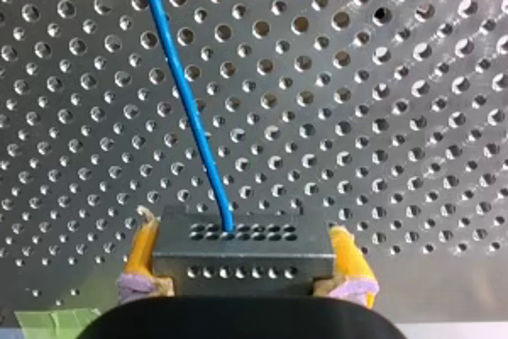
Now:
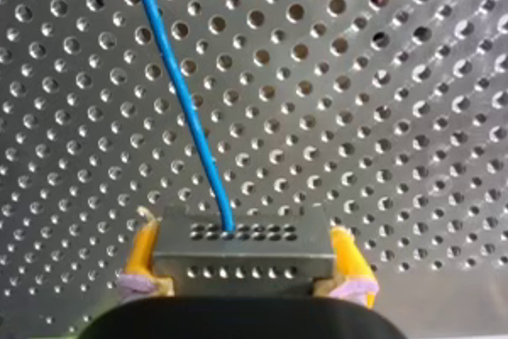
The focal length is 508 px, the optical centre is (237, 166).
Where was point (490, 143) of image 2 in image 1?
[488, 126]
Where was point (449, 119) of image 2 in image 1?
[448, 100]
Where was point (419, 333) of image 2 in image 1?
[408, 316]
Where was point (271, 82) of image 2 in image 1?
[270, 55]
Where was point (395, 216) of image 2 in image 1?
[388, 198]
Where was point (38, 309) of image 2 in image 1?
[24, 282]
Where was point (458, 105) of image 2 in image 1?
[457, 87]
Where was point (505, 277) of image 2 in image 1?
[496, 263]
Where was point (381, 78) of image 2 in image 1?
[382, 56]
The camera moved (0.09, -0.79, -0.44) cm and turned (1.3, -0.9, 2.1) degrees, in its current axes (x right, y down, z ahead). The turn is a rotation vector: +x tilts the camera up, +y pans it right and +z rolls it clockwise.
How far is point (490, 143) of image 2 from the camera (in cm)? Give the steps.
In image 1: (488, 126)
Lens distortion: small
Without the rotation = (488, 126) rotated by (-1.3, 0.9, -2.1) degrees = (496, 128)
Parallax in y = 128 − 143 = -15 px
Pixels from centre = 128 − 166 = -38 px
Depth = (focal length × move down − pixels from centre × move ahead) ÷ parallax = (508 × (-0.79) − (-38) × (-0.44)) ÷ (-15) = (-401.32 − 16.72) ÷ (-15) = -418.04 ÷ (-15) = 27.9 cm
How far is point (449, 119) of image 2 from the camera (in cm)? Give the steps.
In image 1: (448, 100)
Lens distortion: small
Without the rotation = (448, 100) rotated by (-1.3, 0.9, -2.1) degrees = (454, 103)
Parallax in y = 103 − 119 = -16 px
Pixels from centre = 103 − 166 = -63 px
Depth = (focal length × move down − pixels from centre × move ahead) ÷ parallax = (508 × (-0.79) − (-63) × (-0.44)) ÷ (-16) = (-401.32 − 27.72) ÷ (-16) = -429.04 ÷ (-16) = 26.8 cm
